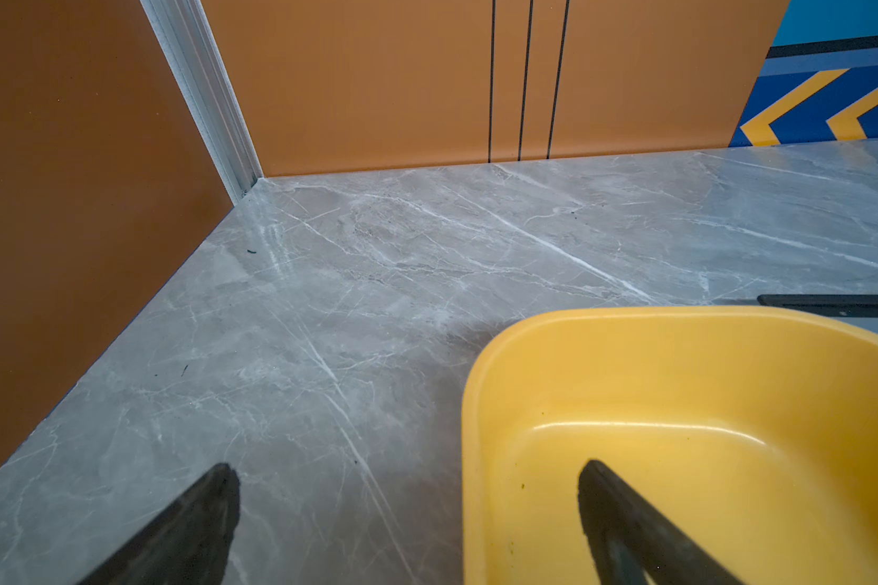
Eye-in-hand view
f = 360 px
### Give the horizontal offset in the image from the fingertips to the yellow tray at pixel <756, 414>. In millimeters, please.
160 mm to the right.

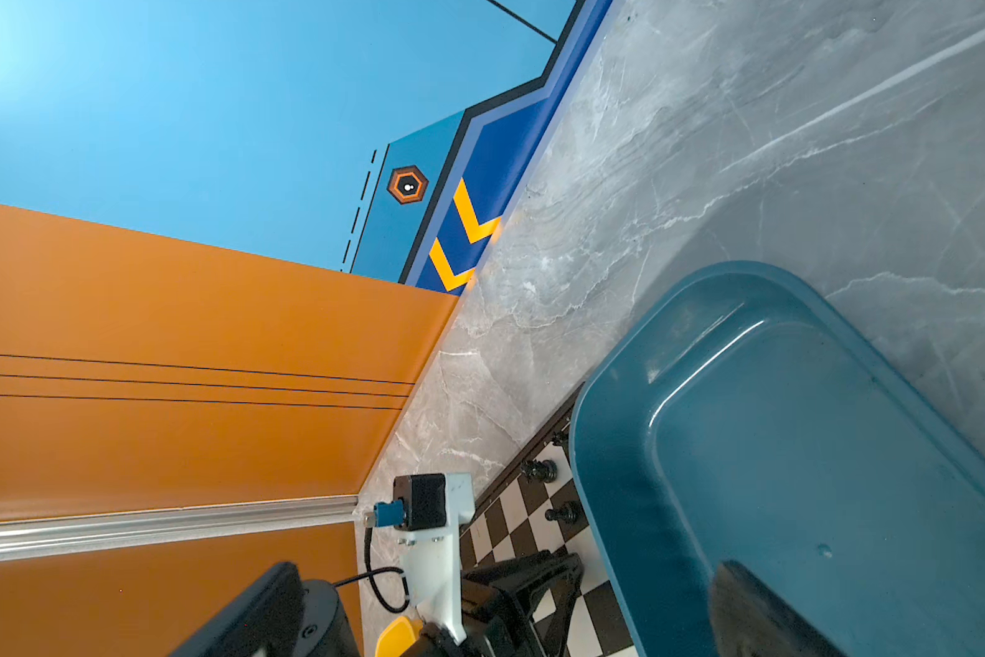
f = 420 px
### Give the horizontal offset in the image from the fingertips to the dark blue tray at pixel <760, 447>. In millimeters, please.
146 mm to the right.

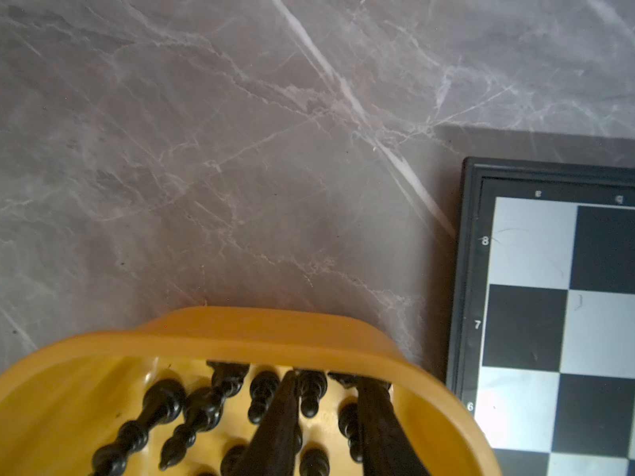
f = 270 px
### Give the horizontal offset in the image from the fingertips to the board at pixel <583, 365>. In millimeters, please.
115 mm to the right.

